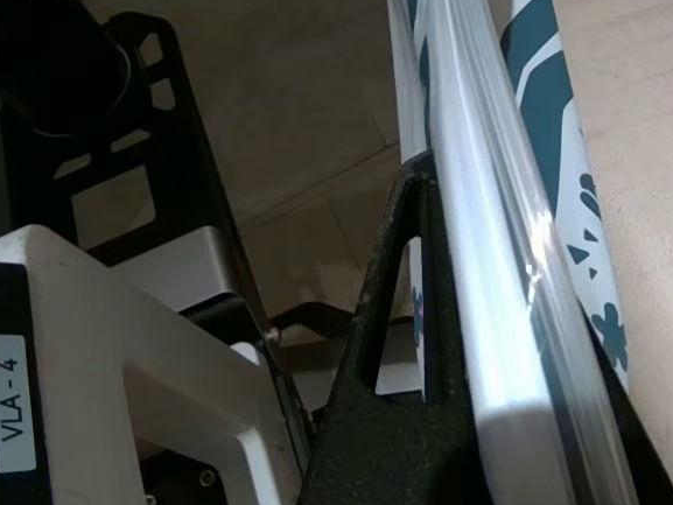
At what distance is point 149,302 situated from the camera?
0.334 m

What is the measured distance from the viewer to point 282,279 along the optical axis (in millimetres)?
1210

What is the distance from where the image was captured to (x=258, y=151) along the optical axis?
132.4 cm

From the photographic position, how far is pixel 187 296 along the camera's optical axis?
1.597ft

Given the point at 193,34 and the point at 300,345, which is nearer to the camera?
the point at 300,345

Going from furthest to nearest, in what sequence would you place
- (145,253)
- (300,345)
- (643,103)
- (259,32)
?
(259,32), (300,345), (145,253), (643,103)

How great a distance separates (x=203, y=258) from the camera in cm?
49.5

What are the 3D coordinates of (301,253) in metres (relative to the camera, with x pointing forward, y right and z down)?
(1.214, -0.053, -0.001)

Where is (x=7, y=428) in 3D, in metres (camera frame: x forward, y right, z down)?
(0.212, -0.088, 0.047)

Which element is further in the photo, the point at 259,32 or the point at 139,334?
the point at 259,32

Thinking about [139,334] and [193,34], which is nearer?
[139,334]

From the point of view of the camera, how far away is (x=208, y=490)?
454mm

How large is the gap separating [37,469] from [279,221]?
3.444ft

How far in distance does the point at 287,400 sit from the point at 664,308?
264mm

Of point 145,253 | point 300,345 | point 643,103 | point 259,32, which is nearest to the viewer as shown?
point 643,103

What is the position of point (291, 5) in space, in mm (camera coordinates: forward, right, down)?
(1432, -86, -477)

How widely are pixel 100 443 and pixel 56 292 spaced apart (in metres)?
0.051

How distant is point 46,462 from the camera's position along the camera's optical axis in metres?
0.213

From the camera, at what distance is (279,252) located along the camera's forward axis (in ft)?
4.037

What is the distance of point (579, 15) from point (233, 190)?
3.400 feet

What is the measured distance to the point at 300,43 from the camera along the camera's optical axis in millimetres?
1385

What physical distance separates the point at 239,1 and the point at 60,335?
1350 millimetres

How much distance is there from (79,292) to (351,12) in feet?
3.902
